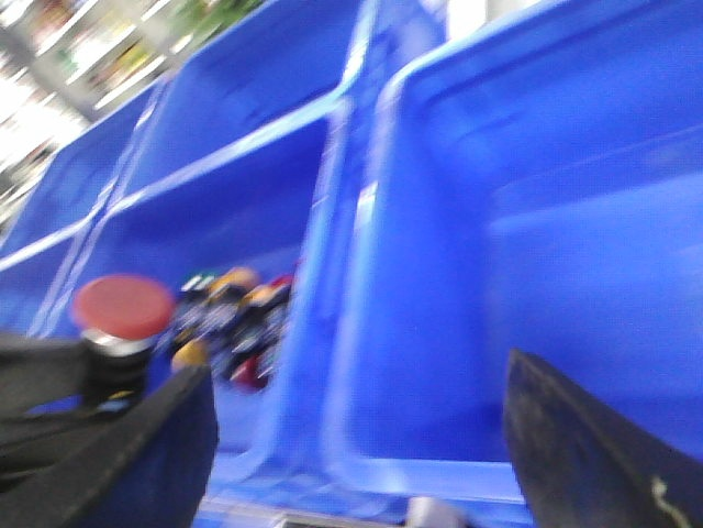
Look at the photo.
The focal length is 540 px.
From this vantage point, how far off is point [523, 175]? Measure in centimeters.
~50.5 cm
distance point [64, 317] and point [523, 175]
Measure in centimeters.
~53.7 cm
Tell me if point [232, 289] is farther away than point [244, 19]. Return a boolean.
false
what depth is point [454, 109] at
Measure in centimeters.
~45.3 cm
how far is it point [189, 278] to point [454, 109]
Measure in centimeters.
~46.9 cm
